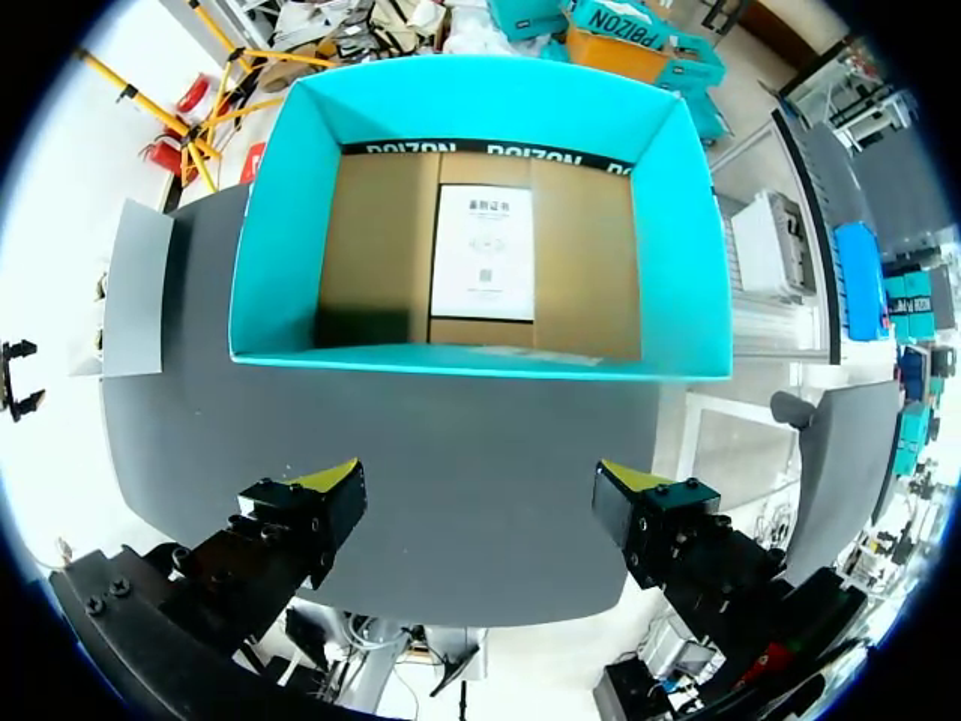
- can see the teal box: Yes.
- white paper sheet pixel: 484,250
